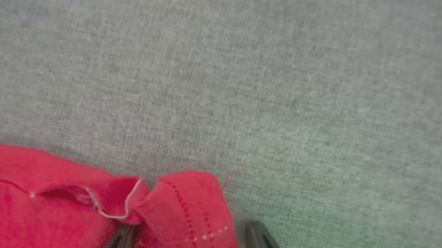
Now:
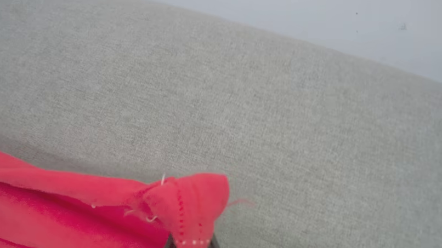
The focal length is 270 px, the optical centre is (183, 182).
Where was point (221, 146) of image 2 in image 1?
[167, 127]
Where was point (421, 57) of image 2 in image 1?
out of view
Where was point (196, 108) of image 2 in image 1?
[101, 42]
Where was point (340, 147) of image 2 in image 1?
[436, 80]
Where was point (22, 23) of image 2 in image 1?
out of view
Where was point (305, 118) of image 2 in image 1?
[353, 19]
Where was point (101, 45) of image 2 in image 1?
out of view
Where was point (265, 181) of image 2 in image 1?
[273, 196]
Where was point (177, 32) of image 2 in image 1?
out of view
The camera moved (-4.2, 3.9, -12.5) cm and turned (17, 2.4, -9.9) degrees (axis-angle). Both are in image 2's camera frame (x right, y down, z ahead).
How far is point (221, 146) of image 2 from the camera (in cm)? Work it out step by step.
In image 1: (167, 127)
Lens distortion: small
Corrected for the turn = (167, 127) rotated by (-17, -2.4, 9.9) degrees = (159, 205)
Disparity in x = 159 - 221 = -62 px
Pixels from centre = 159 - 183 = -24 px
Depth = (focal length * move right - pixels from centre * move ahead) / disparity = (270 * (-4.2) - (-24) * (-12.5)) / (-62) = (-1134 - 300) / (-62) = -1434 / (-62) = 23.1 cm
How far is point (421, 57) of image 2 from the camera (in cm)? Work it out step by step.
In image 1: out of view, so can't triangulate
Depth: about 39.5 cm
